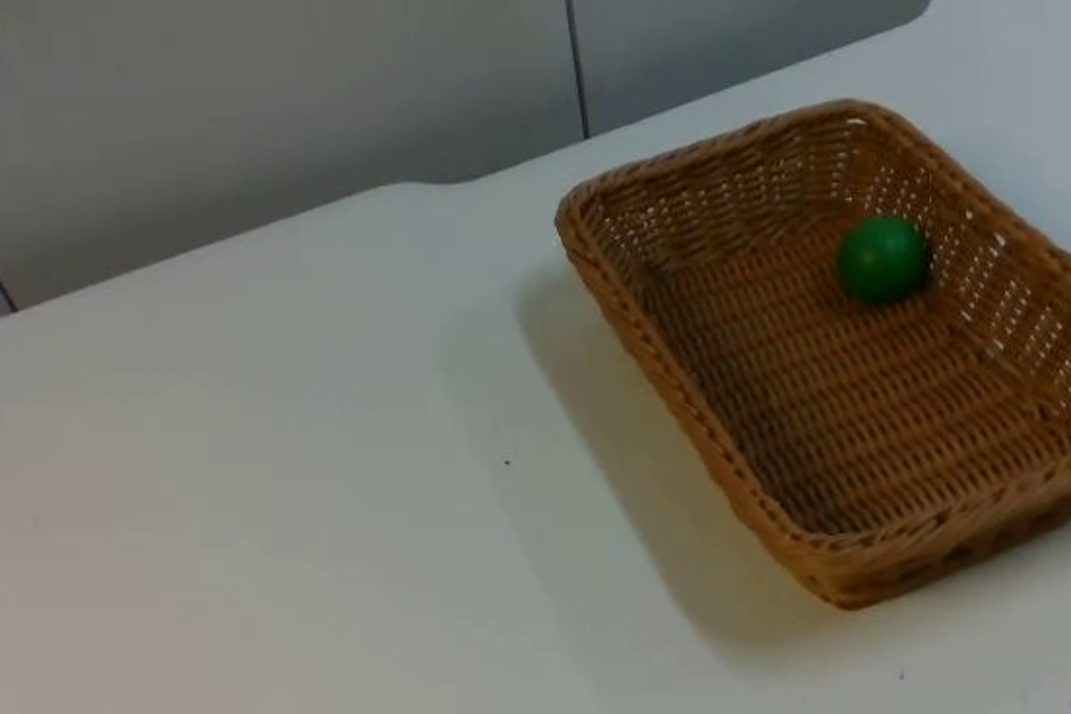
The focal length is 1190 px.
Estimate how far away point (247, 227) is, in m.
0.792
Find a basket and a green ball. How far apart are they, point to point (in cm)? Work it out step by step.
Basket: at (893, 445), depth ≈ 56.0 cm
Green ball: at (879, 262), depth ≈ 60.3 cm
Offset in the image plane ≈ 9.4 cm
Depth offset = 60.3 − 56.0 = 4.3 cm
Distance = √(offset in the image plane² + depth offset²) = √(9.4² + 4.3²) = 10.3 cm
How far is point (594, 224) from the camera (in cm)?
62.8
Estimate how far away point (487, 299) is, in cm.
68.5
